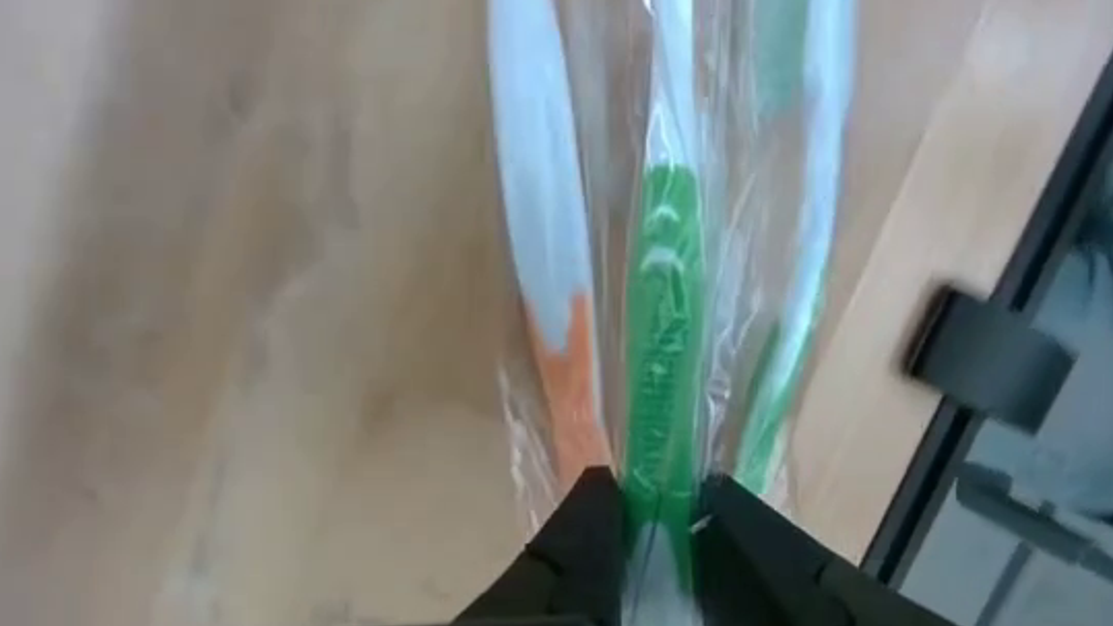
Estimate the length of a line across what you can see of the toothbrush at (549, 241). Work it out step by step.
Real span: about 1.4 cm
Edge pixels: (511, 247), (589, 236)
Span in the image = sqrt((589 - 511)^2 + (247 - 236)^2) = 79 px
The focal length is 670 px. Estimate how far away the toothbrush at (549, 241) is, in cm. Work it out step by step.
Depth = focal length * real span / span in the image = 670 * 1.4 / 79 = 11.9 cm
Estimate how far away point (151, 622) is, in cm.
11.9
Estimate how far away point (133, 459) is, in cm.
11.0
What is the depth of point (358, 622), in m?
0.136
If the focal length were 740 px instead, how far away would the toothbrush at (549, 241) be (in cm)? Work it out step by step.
Depth = focal length * real span / span in the image = 740 * 1.4 / 79 = 13.1 cm
